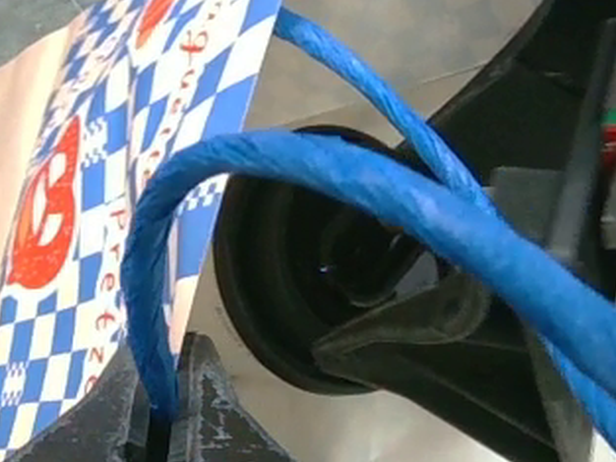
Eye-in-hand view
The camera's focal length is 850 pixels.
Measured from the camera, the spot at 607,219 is 151 millimetres away.
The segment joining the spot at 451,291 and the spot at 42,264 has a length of 90 millimetres.
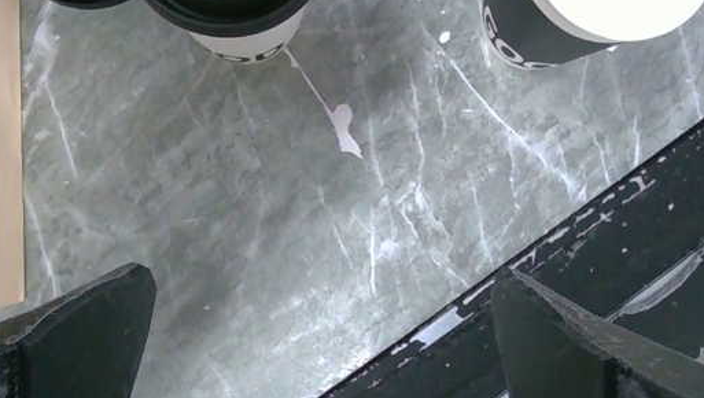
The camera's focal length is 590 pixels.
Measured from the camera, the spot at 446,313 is 356 millimetres away.
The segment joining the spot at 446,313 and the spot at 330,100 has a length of 145 millimetres.
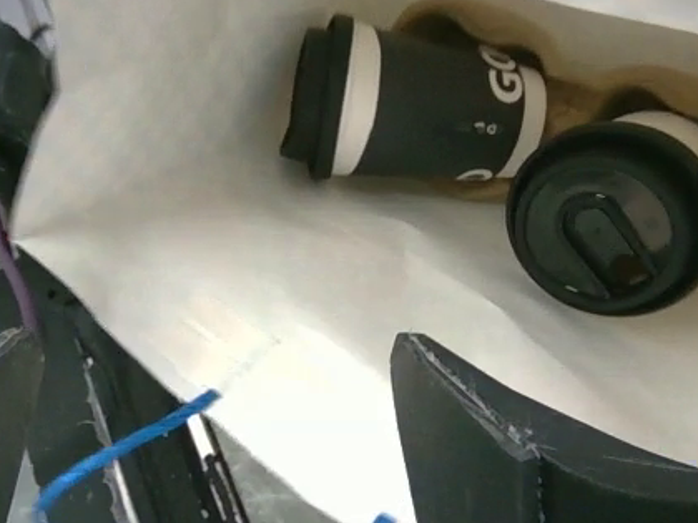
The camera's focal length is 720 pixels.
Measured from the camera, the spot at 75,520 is 427 millimetres away.
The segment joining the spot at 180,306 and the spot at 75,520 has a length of 210 millimetres.
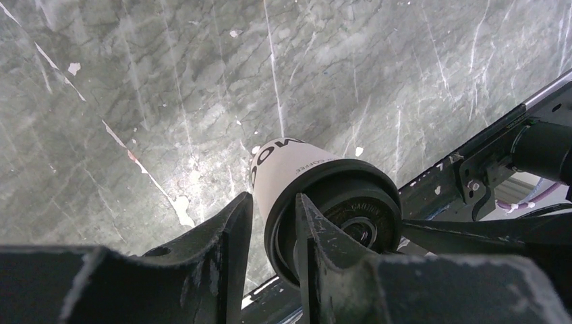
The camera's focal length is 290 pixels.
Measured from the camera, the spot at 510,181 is 394 millimetres away.
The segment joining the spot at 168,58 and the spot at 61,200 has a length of 135 millimetres.
